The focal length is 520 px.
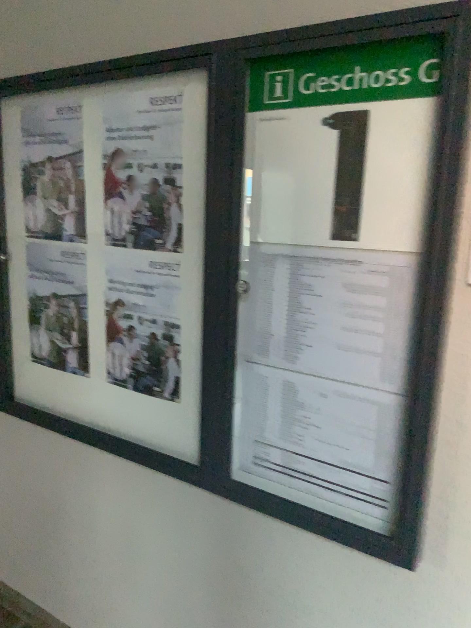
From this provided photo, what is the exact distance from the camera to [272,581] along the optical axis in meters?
1.40

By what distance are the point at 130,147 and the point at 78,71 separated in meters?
0.28

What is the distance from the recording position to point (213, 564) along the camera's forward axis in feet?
4.97

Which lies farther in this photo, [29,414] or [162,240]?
[29,414]

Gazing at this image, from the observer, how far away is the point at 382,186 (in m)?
1.09

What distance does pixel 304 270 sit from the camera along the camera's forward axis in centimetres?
122

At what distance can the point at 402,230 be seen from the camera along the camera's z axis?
1.08 m

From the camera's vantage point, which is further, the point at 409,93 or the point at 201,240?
the point at 201,240

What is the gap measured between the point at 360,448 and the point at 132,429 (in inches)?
29.1

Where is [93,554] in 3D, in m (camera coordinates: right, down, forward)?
(-0.49, 0.86, 1.82)

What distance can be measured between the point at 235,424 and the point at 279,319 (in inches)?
12.8

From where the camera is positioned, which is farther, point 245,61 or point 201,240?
point 201,240

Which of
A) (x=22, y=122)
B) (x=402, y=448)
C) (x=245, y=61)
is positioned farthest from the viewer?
(x=22, y=122)

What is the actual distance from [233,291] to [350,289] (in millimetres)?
291

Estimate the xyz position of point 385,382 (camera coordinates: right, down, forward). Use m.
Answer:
(0.33, 0.17, 1.15)

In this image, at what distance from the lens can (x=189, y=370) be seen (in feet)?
4.79

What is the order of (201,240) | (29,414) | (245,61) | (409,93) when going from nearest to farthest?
1. (409,93)
2. (245,61)
3. (201,240)
4. (29,414)

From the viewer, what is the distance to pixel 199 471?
144 centimetres

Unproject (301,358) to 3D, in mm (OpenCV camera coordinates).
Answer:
(162, 123, 1259)

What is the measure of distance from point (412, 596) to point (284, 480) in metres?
0.38

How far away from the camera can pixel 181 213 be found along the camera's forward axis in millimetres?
1398

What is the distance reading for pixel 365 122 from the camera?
1.10 meters

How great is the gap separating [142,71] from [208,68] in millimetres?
227
